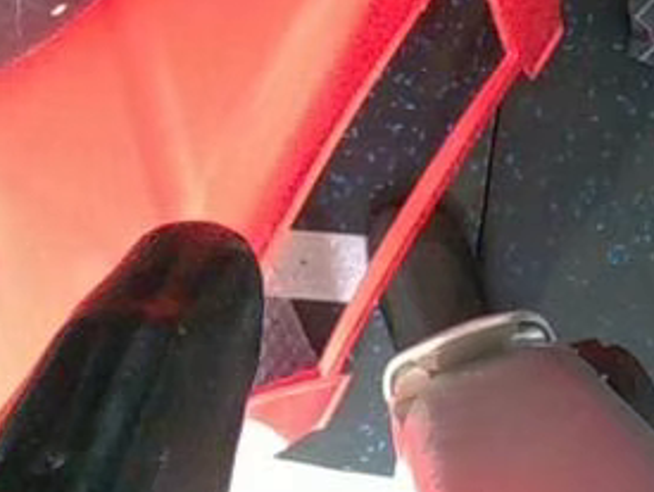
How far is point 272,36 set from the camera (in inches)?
8.42

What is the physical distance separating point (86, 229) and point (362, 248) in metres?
0.457

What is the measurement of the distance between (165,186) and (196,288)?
0.444 ft

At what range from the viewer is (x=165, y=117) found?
0.709ft

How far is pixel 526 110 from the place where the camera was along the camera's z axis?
0.644 meters

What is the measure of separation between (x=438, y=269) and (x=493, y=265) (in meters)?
0.047

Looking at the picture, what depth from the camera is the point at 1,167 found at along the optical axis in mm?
219

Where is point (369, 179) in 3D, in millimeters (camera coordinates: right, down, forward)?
(30, -46, 664)

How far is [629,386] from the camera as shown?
0.300 meters

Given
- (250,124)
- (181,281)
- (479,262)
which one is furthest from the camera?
(479,262)

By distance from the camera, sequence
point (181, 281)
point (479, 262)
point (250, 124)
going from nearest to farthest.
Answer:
point (181, 281), point (250, 124), point (479, 262)

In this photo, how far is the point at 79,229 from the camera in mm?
219

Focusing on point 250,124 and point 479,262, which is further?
point 479,262

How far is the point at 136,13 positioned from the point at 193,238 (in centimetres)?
13.2

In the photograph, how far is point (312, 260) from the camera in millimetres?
676

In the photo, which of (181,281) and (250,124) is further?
(250,124)

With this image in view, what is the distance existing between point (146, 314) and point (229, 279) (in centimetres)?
1.4

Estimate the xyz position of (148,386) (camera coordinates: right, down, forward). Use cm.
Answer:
(-1.2, 1.0, 7.1)

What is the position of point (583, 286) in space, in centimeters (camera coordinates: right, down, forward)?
(17.7, 2.8, 65.7)

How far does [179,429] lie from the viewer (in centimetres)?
7.3

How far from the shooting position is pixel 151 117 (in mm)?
216

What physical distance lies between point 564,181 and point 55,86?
0.485 meters

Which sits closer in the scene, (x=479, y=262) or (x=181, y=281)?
(x=181, y=281)
